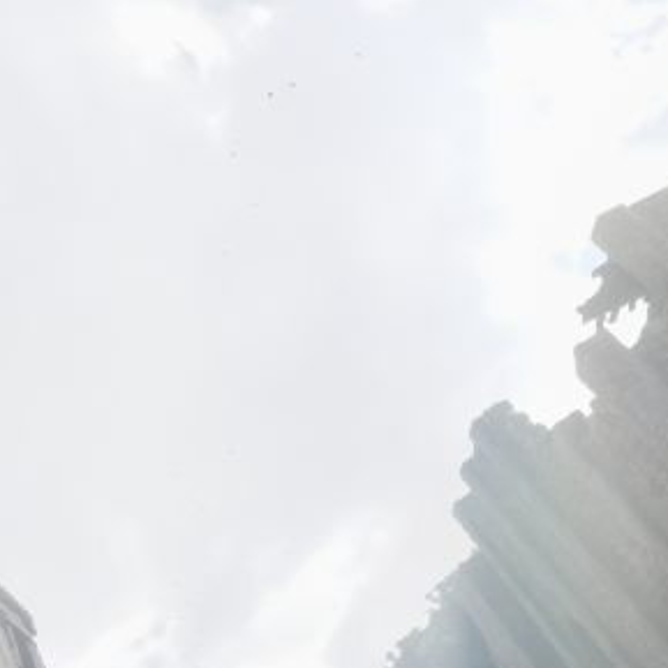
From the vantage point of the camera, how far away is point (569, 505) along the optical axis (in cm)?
3037

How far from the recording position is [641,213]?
27.7m

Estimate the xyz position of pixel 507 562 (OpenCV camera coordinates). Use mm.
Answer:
(9010, 11615, 39323)

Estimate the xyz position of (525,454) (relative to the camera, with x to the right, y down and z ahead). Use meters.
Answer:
(8.11, 4.89, 31.61)

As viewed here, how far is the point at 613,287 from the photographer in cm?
2996

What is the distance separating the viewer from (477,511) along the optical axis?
39.9 m

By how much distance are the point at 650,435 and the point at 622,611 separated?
10664 mm

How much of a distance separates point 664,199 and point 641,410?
9956mm

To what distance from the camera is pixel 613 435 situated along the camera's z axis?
2516 centimetres

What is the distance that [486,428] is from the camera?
33.6m

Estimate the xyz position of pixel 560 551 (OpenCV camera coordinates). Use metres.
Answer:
(9.91, 9.29, 33.12)

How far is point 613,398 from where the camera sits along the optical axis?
76.7 ft

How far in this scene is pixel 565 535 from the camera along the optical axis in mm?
31072

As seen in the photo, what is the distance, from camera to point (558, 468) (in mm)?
29752
